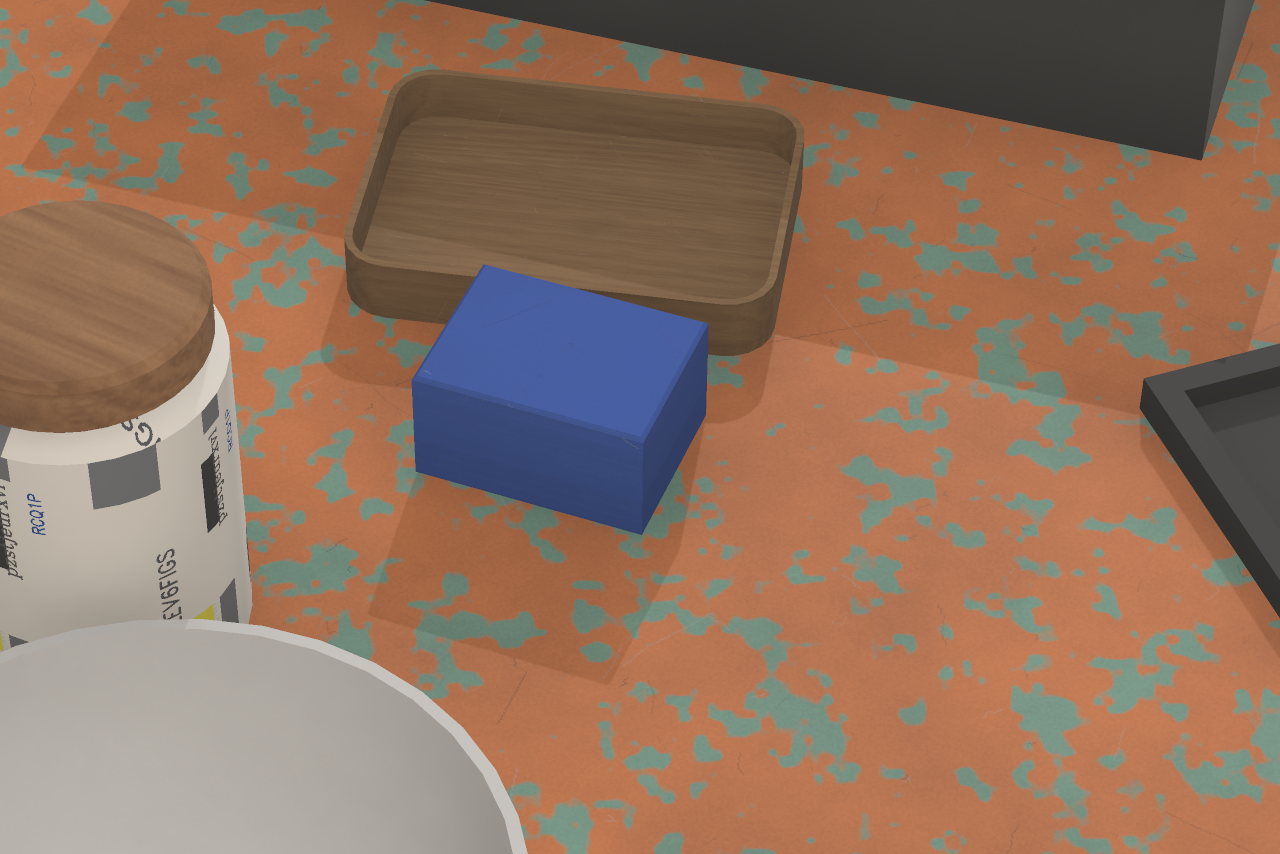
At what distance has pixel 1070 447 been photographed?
931 mm

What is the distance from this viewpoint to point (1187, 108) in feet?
3.281

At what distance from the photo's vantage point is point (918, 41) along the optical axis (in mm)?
1013

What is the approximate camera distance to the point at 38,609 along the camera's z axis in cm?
83.5

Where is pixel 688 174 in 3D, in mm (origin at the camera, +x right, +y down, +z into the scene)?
(13, -67, 999)

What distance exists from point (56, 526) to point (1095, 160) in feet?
1.080

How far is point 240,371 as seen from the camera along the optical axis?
948 millimetres

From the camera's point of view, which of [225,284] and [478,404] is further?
[225,284]

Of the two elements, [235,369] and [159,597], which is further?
[235,369]

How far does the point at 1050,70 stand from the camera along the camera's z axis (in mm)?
1006

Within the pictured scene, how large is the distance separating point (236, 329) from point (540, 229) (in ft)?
0.278

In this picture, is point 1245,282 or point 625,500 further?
point 1245,282

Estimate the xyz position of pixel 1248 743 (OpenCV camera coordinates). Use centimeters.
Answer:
(13.9, 7.2, 86.2)

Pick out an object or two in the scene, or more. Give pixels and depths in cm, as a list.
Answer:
- block (560, 398): 89.4 cm
- tray (577, 199): 99.2 cm

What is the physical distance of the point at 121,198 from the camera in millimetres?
995

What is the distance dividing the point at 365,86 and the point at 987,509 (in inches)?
8.91

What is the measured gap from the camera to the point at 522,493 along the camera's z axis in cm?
91.2

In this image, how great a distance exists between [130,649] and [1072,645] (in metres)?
0.221
